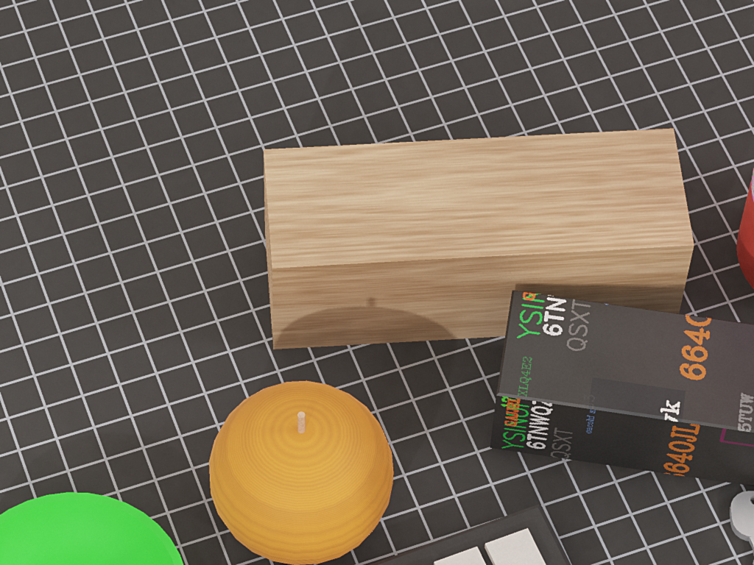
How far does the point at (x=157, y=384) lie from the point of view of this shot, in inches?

38.4 in

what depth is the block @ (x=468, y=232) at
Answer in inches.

37.4 in

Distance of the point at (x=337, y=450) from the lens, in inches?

35.4 in

